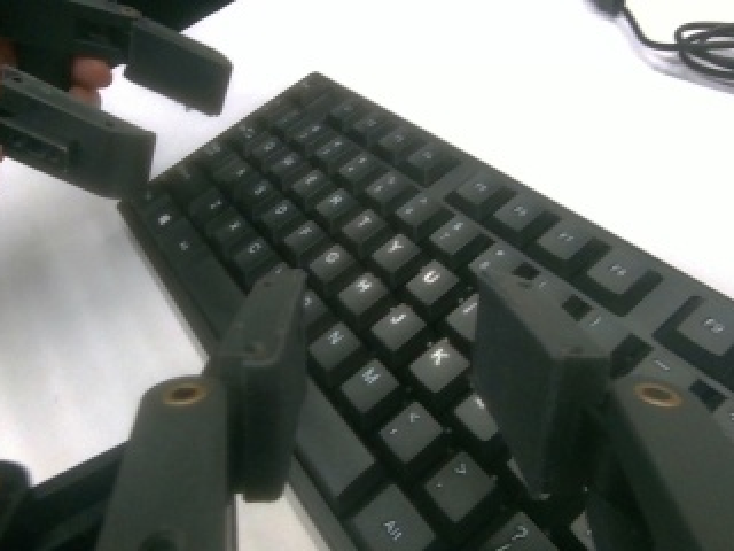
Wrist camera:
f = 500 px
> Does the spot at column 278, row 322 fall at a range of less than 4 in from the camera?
yes
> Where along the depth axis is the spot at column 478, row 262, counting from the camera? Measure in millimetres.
~167 mm
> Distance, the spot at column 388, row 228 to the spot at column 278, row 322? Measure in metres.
~0.112 m
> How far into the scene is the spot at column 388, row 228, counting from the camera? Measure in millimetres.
~187 mm
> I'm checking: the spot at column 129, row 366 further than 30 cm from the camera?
no
